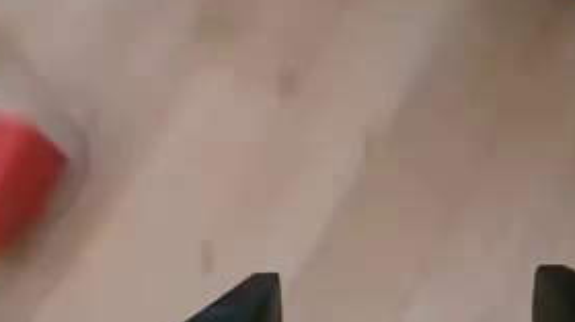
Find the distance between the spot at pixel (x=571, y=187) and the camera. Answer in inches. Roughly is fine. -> about 10 in
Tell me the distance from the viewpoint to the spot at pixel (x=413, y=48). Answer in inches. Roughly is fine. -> about 12 in
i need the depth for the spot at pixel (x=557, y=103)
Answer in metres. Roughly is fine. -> about 0.28 m
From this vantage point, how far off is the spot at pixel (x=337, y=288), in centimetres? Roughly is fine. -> about 27 cm
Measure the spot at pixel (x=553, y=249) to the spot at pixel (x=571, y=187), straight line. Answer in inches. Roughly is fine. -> about 1 in
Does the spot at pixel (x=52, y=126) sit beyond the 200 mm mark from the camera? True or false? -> true
